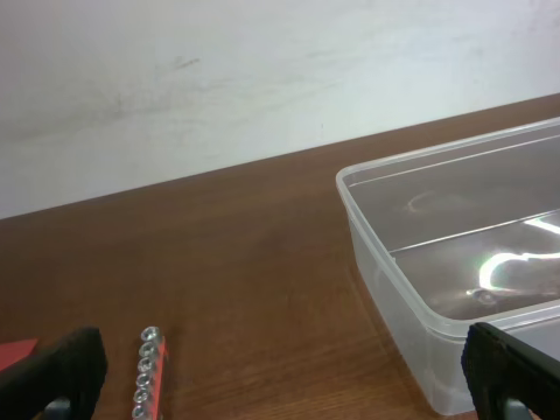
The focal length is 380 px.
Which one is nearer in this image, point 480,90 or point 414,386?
point 414,386

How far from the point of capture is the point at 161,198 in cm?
57.0

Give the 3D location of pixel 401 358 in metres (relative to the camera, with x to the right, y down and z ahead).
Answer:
(0.089, 0.109, 0.274)

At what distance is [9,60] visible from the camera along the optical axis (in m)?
0.511

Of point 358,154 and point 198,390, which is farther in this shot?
point 358,154

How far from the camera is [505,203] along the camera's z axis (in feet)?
1.184

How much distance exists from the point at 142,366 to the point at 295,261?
0.172 meters

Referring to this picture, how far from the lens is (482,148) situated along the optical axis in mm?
328

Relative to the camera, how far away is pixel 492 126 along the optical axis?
1.909 feet

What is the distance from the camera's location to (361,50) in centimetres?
57.3

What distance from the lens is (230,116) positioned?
589 mm

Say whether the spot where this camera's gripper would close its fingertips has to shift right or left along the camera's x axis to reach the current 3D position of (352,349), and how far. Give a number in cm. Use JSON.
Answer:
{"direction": "right", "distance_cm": 5.5}

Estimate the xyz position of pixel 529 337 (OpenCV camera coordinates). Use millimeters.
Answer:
(128, 65, 189)

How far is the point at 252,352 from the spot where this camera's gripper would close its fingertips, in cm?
22.4

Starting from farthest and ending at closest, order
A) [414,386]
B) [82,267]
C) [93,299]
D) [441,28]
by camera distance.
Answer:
[441,28] > [82,267] > [93,299] > [414,386]

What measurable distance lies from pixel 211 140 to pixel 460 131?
393mm

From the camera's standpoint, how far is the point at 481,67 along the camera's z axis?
0.611m

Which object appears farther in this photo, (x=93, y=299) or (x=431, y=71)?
(x=431, y=71)

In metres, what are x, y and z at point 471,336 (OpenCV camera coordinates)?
(0.047, 0.031, 0.091)

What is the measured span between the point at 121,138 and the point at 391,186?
42.9cm

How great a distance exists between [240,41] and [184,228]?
278 mm

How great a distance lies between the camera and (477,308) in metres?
0.299

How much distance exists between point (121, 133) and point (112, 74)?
86 millimetres

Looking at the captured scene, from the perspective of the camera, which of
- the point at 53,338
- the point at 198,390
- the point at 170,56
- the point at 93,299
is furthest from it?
the point at 170,56

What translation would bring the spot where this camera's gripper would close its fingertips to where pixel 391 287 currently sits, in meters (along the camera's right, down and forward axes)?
(0.067, 0.013, 0.134)

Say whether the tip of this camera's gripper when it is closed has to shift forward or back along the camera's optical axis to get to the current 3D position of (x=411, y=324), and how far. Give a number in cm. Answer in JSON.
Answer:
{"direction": "forward", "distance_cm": 12.4}

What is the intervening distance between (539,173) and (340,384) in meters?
0.269
